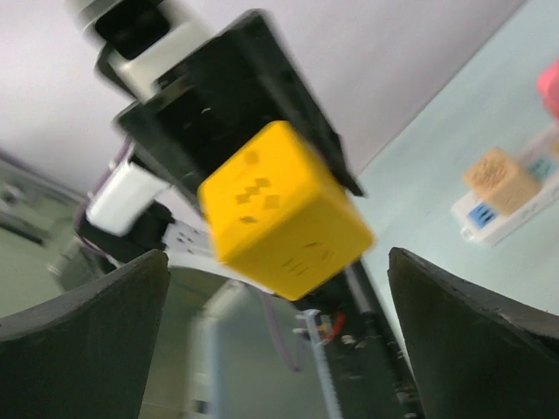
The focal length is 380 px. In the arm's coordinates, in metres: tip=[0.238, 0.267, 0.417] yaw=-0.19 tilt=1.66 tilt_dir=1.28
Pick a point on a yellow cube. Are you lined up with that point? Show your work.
Yellow cube: at (290, 230)
Spot straight below the gripper: right of the image
Error right in the image ≈ 0.001 m
Error up in the image ≈ 0.016 m
Image right, in the arm's axes = (cos(yaw), sin(yaw)) = (cos(-0.19), sin(-0.19)) = (0.982, -0.189)
Image up, in the arm's axes = (-sin(yaw), cos(yaw)) = (0.189, 0.982)
Move = error right × image right + error up × image up = 0.001 × (0.982, -0.189) + 0.016 × (0.189, 0.982) = (0.004, 0.016) m
Goal = tip + move = (0.238, 0.267) + (0.004, 0.016) = (0.242, 0.283) m
Distance to move = √(0.004² + 0.016²) = 0.016 m
Lined up (within 0.02 m)? 0.016 < 0.02, so yes
